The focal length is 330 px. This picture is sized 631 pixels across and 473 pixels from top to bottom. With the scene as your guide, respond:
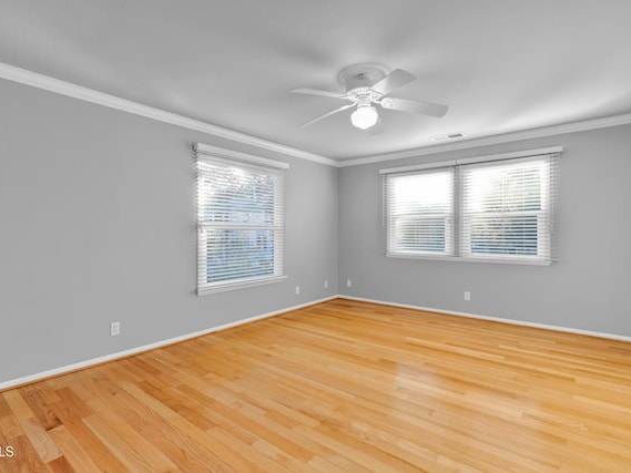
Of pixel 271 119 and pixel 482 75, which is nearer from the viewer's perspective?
pixel 482 75

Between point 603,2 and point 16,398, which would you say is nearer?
point 603,2

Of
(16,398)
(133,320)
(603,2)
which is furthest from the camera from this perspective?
(133,320)

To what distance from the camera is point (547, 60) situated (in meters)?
2.45

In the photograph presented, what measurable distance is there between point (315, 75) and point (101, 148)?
83.4 inches

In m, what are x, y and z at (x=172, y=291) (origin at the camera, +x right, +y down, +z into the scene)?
(-1.58, 0.61, 3.72)

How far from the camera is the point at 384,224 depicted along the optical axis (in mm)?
5576

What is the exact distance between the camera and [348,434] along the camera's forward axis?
6.57 feet

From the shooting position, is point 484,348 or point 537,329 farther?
point 537,329

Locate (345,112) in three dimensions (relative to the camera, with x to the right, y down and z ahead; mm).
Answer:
(324, -1329, 3563)

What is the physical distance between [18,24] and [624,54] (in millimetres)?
4089

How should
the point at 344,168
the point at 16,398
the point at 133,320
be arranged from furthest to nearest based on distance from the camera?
the point at 344,168 > the point at 133,320 > the point at 16,398

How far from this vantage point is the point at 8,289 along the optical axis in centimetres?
265

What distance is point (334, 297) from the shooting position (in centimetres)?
610

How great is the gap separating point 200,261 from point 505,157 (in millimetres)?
4118

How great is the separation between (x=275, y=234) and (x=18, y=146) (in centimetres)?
294

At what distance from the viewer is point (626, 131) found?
365cm

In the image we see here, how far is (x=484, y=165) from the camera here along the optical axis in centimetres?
454

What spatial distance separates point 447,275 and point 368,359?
7.64ft

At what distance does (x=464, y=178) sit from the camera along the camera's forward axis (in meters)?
4.74

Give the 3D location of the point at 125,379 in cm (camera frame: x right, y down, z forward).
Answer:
(-158, 119, 281)

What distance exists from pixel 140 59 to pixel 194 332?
2831mm

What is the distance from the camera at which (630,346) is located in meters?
3.53
